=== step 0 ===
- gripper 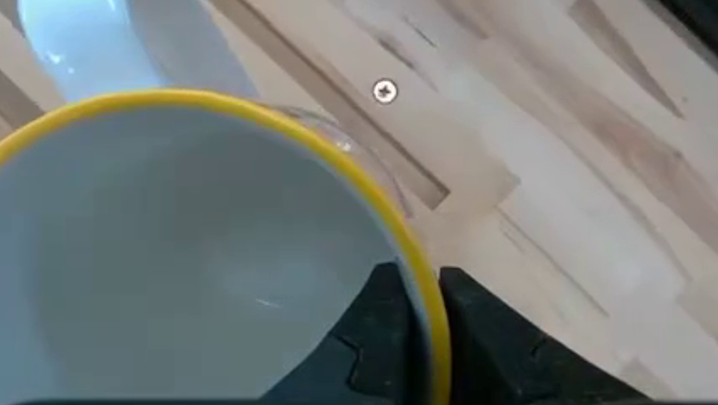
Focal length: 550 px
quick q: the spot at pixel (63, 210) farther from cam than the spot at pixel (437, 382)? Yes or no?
Yes.
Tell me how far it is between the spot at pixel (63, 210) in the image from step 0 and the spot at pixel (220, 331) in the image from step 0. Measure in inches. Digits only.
2.0
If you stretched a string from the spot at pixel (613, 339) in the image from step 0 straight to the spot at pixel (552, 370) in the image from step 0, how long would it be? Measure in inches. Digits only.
13.2
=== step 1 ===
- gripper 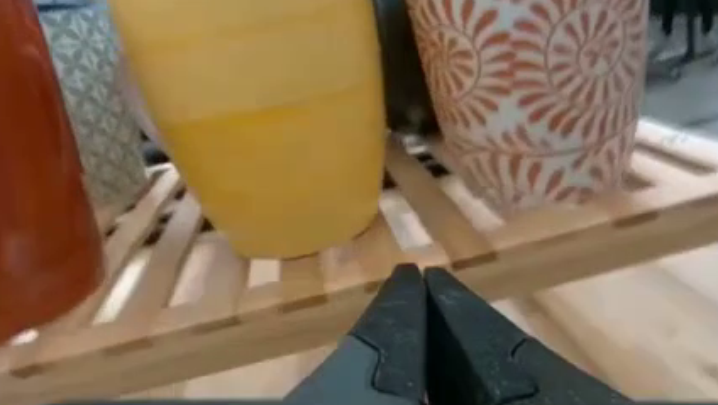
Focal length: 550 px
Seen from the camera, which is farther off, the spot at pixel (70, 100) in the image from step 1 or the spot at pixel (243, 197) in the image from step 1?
spot at pixel (70, 100) in the image from step 1
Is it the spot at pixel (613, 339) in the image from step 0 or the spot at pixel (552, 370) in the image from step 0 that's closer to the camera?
spot at pixel (552, 370) in the image from step 0
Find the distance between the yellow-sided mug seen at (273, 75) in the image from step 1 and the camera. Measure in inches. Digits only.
6.5
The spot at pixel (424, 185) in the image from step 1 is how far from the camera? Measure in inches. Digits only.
9.2
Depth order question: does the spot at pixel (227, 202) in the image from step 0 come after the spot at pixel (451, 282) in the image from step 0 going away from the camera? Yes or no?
Yes.
